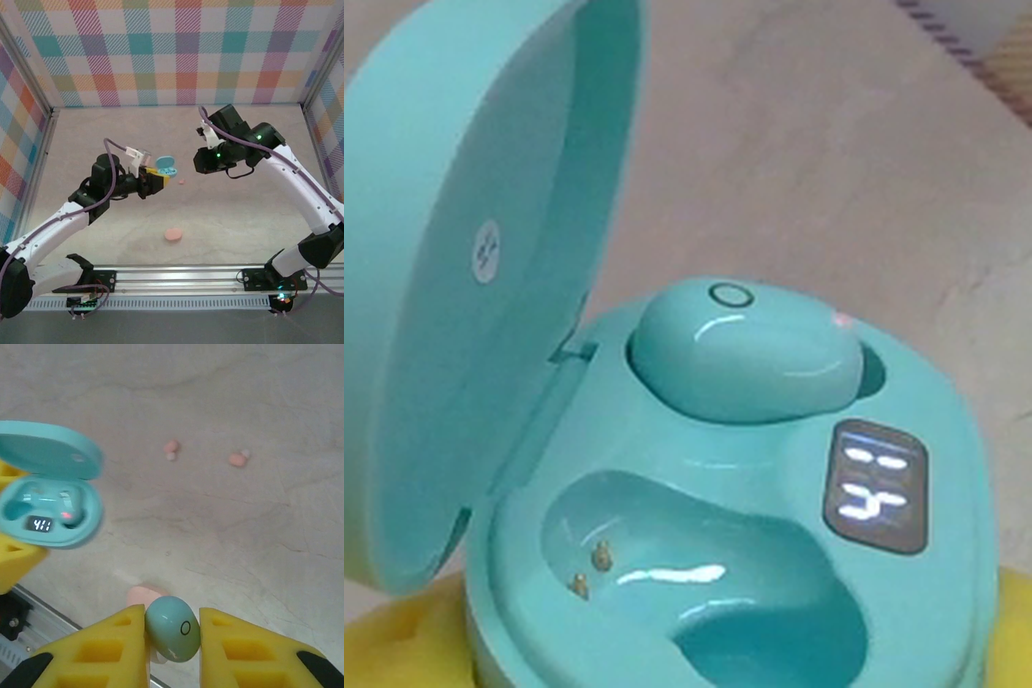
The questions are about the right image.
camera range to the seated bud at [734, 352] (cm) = 9
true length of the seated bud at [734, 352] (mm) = 21
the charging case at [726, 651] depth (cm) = 8
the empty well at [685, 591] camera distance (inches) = 3
